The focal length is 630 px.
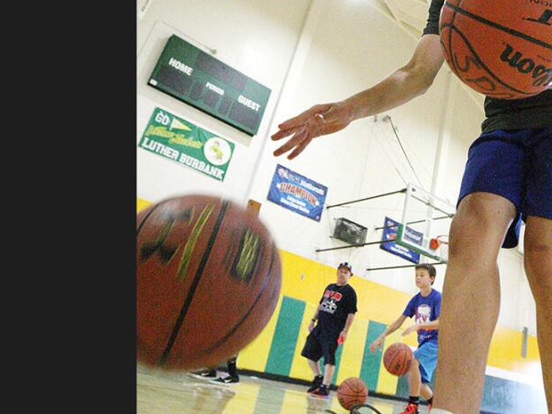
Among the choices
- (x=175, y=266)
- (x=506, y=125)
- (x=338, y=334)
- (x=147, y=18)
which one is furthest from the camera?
(x=147, y=18)

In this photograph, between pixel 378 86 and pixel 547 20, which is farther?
pixel 378 86

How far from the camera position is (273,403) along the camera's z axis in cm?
377

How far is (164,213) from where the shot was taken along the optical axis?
169 cm

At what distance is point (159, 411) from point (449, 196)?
413 inches

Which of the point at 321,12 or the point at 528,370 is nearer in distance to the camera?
the point at 321,12

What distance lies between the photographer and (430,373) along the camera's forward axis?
17.2 feet

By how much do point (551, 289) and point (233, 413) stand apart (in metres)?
1.67

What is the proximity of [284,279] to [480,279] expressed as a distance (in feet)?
27.1

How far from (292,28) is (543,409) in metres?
9.24

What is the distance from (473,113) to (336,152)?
12.9ft

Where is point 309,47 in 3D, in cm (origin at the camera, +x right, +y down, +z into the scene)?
(53, -258, 1027)

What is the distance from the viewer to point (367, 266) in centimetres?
1060

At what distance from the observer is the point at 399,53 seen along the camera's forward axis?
1145 cm

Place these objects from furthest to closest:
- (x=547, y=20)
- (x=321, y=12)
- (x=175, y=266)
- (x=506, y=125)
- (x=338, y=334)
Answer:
(x=321, y=12) > (x=338, y=334) > (x=175, y=266) > (x=506, y=125) > (x=547, y=20)

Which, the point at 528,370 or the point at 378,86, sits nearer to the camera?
the point at 378,86

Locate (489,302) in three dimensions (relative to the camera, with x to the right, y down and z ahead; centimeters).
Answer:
(41, 19, 119)

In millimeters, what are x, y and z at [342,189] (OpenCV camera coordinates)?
(1078, -282, 10352)

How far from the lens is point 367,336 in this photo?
1015 centimetres

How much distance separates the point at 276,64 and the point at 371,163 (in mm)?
2320

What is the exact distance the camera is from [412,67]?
1.46 m

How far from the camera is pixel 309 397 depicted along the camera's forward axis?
5.60m

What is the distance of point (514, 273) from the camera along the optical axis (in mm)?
13103
